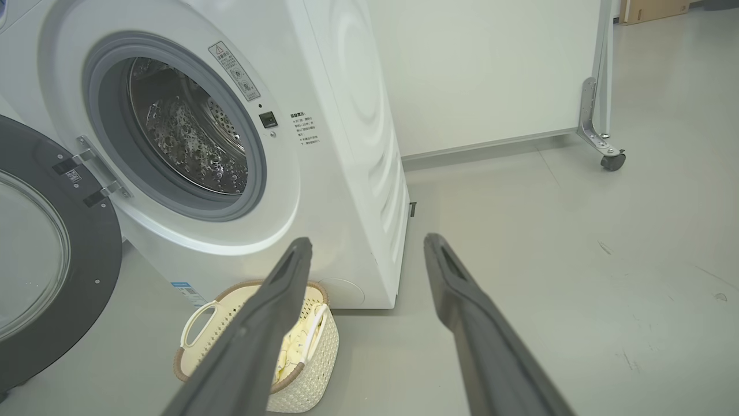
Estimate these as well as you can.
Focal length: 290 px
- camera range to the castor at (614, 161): 81.5 cm
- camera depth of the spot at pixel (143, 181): 55.4 cm
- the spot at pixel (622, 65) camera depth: 143.1 cm
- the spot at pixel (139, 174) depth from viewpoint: 54.8 cm
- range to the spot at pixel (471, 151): 113.8 cm
